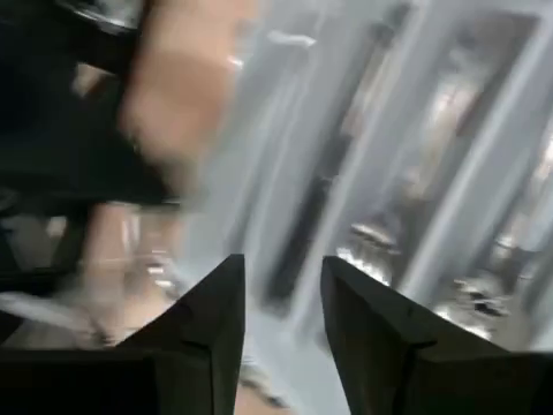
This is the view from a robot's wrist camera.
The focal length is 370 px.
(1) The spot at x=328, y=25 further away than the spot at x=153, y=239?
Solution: no
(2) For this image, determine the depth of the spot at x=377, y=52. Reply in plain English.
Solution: The camera is 10.1 in from the spot at x=377, y=52.
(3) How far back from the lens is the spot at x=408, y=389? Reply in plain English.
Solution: 2.4 in, roughly.
